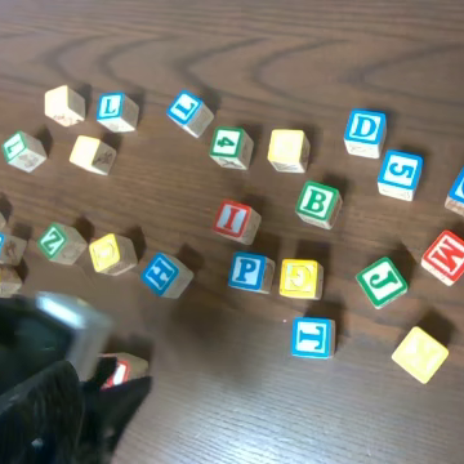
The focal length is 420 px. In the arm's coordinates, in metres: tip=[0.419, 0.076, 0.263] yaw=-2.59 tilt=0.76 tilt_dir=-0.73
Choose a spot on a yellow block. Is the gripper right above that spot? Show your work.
Yellow block: at (106, 255)
Spot straight below the gripper: (364, 365)
Error right in the image ≈ -0.238 m
Error up in the image ≈ 0.098 m
Image right, in the arm's axes = (cos(yaw), sin(yaw)) = (cos(-2.59), sin(-2.59)) = (-0.852, -0.524)
Image up, in the arm's axes = (-sin(yaw), cos(yaw)) = (0.524, -0.852)
Move = error right × image right + error up × image up = -0.238 × (-0.852, -0.524) + 0.098 × (0.524, -0.852) = (0.254, 0.041) m
New position = tip + move = (0.419, 0.076) + (0.254, 0.041) = (0.673, 0.117) m
Length of the move = √(0.254² + 0.041²) = 0.257 m
Lined up (within 0.02 m)? 0.257 ≥ 0.02, so no
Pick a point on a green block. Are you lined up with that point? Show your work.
Green block: at (380, 281)
Spot straight below the gripper: (364, 365)
Error right in the image ≈ 0.019 m
Error up in the image ≈ 0.063 m
Image right, in the arm's axes = (cos(yaw), sin(yaw)) = (cos(-2.59), sin(-2.59)) = (-0.852, -0.524)
Image up, in the arm's axes = (-sin(yaw), cos(yaw)) = (0.524, -0.852)
Move = error right × image right + error up × image up = 0.019 × (-0.852, -0.524) + 0.063 × (0.524, -0.852) = (0.017, -0.064) m
New position = tip + move = (0.419, 0.076) + (0.017, -0.064) = (0.436, 0.012) m
Length of the move = √(0.017² + (-0.064)²) = 0.066 m
Lined up (within 0.02 m)? 0.066 ≥ 0.02, so no
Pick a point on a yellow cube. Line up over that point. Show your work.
Yellow cube: at (420, 353)
Spot straight below the gripper: (364, 365)
Error right in the image ≈ 0.044 m
Error up in the image ≈ 0.009 m
Image right, in the arm's axes = (cos(yaw), sin(yaw)) = (cos(-2.59), sin(-2.59)) = (-0.852, -0.524)
Image up, in the arm's axes = (-sin(yaw), cos(yaw)) = (0.524, -0.852)
Move = error right × image right + error up × image up = 0.044 × (-0.852, -0.524) + 0.009 × (0.524, -0.852) = (-0.033, -0.031) m
New position = tip + move = (0.419, 0.076) + (-0.033, -0.031) = (0.386, 0.045) m
Length of the move = √((-0.033)² + (-0.031)²) = 0.045 m
Lined up before the move (within 0.02 m)? 0.045 ≥ 0.02, so no
